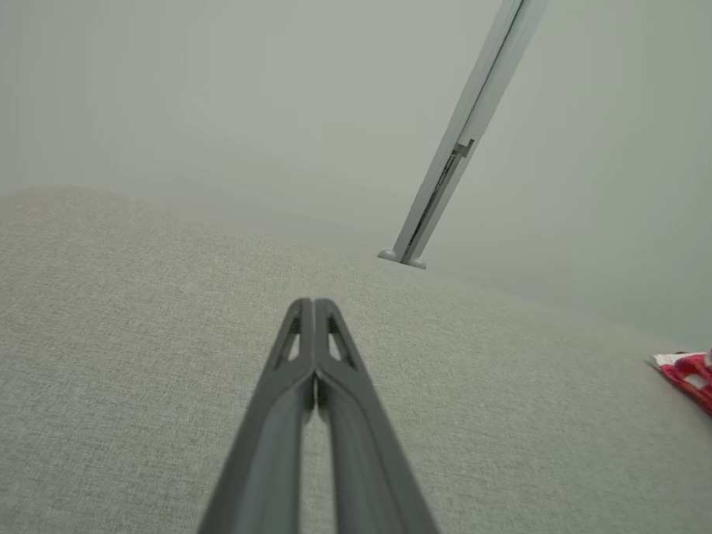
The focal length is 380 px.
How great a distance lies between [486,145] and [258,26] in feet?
1.554

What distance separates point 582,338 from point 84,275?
21.10 inches

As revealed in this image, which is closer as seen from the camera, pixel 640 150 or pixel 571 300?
pixel 640 150

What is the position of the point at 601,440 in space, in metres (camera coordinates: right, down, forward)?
(0.197, 0.140, 0.313)

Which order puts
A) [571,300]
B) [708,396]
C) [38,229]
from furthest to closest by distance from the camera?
[571,300] > [708,396] > [38,229]

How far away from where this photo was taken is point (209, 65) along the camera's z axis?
0.670 meters

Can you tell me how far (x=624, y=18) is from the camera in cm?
68.8

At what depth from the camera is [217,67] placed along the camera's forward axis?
0.672 metres

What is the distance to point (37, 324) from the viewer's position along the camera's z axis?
0.750 ft

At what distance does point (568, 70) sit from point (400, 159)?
1.085 feet

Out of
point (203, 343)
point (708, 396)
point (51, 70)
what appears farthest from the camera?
point (51, 70)

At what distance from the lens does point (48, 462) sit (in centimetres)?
16.6

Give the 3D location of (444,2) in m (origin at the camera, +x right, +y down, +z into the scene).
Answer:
(0.146, -0.440, 0.658)

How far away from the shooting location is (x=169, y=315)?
274 millimetres

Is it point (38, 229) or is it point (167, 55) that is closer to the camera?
point (38, 229)

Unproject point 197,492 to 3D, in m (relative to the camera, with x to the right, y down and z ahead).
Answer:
(-0.079, 0.114, 0.180)

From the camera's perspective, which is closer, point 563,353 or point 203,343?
point 203,343

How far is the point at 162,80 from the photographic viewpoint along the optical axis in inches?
26.52

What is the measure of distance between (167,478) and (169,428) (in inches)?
1.12

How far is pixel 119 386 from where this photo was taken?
21.1 cm

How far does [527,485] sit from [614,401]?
7.05 inches

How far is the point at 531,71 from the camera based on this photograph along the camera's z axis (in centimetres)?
71.9

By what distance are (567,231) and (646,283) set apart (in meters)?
0.272
